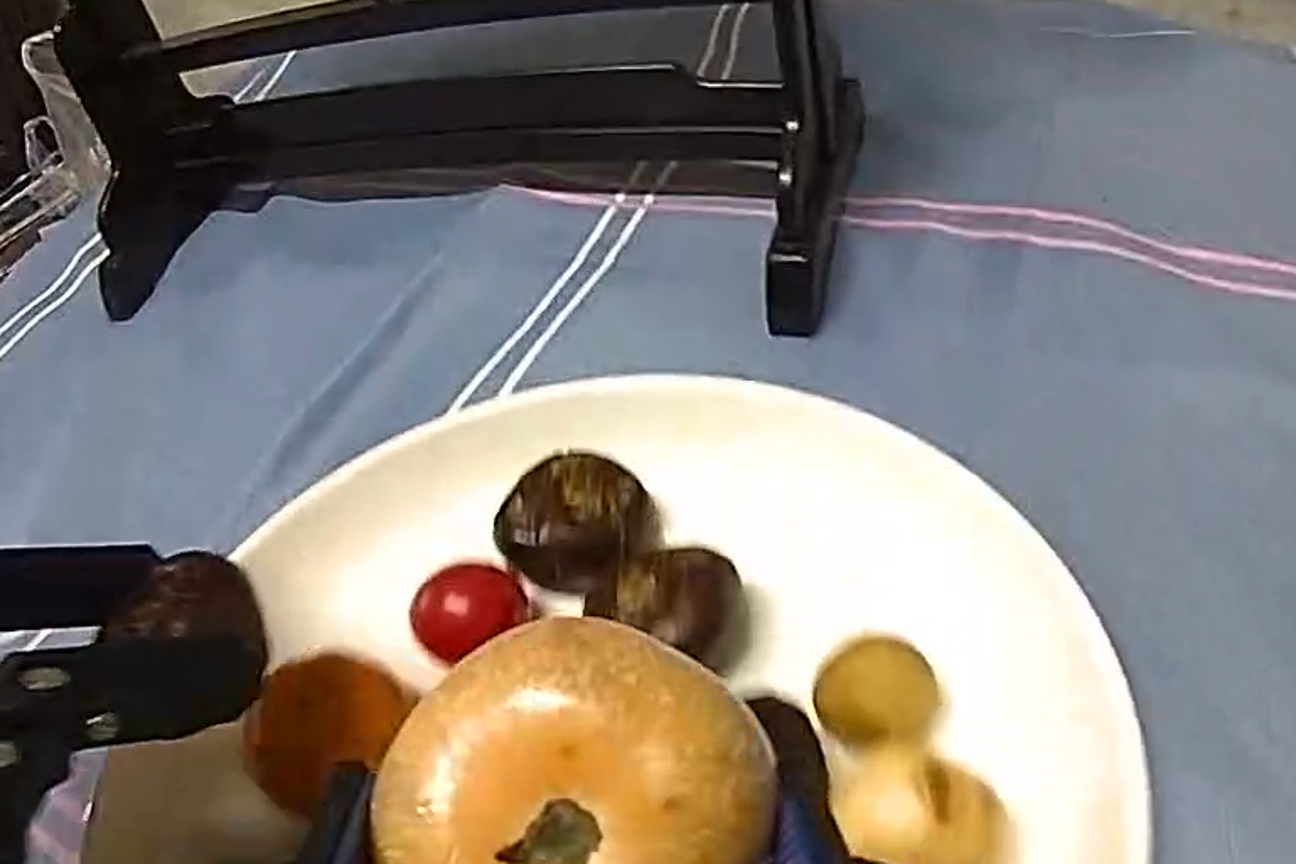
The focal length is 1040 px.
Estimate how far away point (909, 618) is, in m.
0.250
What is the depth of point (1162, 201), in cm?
33.0
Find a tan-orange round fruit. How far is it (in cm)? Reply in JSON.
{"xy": [570, 819], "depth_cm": 10.3}
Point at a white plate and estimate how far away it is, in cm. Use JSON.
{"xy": [850, 529], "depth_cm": 26.6}
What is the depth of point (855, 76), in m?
0.447
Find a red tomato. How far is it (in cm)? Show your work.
Position in the image: (467, 605)
Edges: (415, 637), (514, 576)
Size in pixels = √((514 - 415)² + (637 - 576)²) = 116 px
Real size ≈ 3.1 cm
Depth = focal length · real size / size in pixels = 1040 · 3.1 / 116 = 27.8 cm
